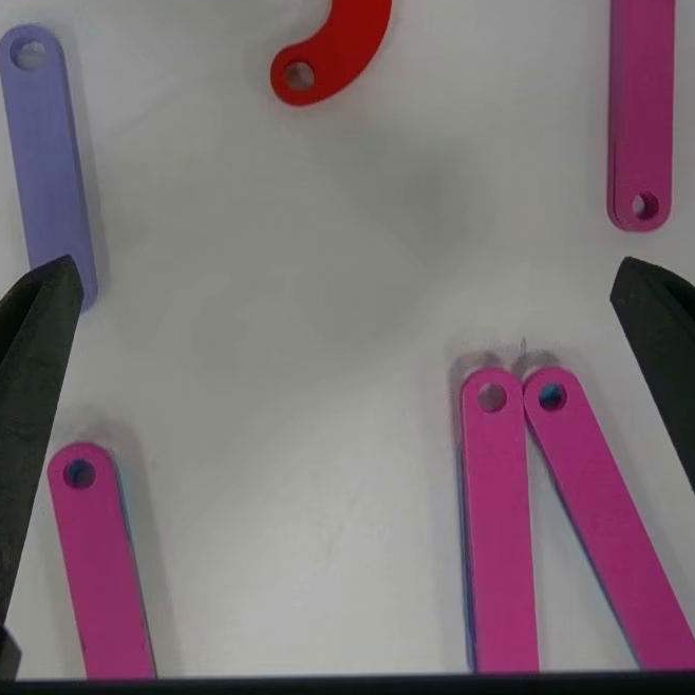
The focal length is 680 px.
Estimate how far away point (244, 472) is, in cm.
22.2
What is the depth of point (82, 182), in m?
0.211
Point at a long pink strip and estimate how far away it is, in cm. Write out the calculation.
Position in the image: (503, 627)
Edges: (465, 523), (529, 519)
Apparent size = sqrt((529 - 465)^2 + (523 - 519)^2) = 64 px
True size ≈ 2.1 cm
Depth = focal length * true size / apparent size = 680 * 2.1 / 64 = 22.3 cm
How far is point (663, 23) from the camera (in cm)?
21.7
